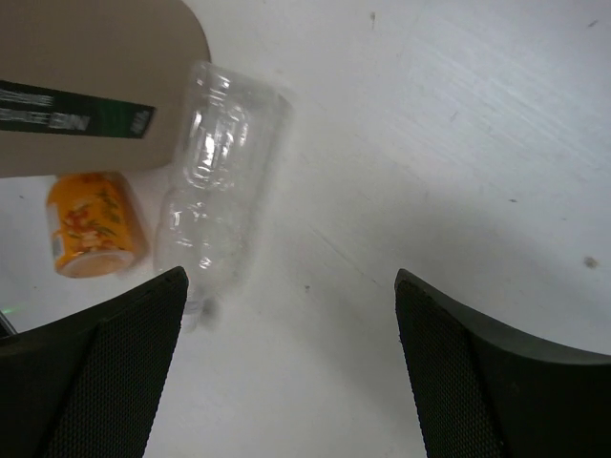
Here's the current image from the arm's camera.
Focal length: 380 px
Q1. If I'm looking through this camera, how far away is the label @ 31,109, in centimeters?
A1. 19.4 centimeters

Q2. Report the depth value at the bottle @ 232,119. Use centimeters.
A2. 30.6 centimeters

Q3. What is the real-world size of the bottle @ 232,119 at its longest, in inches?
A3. 7.5 inches

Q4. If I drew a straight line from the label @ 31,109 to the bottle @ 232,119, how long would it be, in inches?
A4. 5.6 inches

